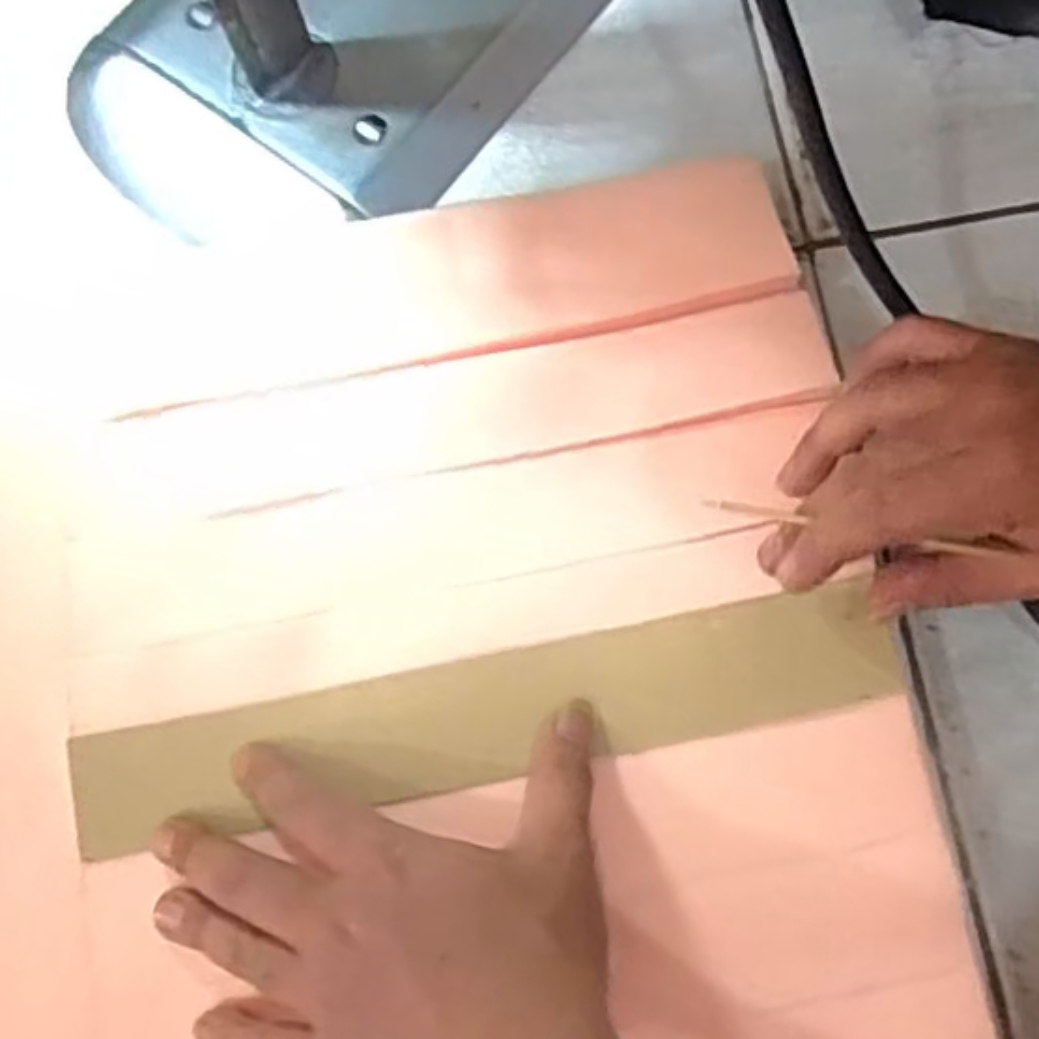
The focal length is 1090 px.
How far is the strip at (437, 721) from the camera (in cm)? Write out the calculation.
Edges: (75, 802), (895, 635)
Physical span ~ 30.1 cm
Apparent span = sqrt((895 - 75)**2 + (802 - 635)**2) = 837 px
Distance from the camera = focal length * physical span / apparent span = 1090 * 30.1 / 837 = 39.2 cm
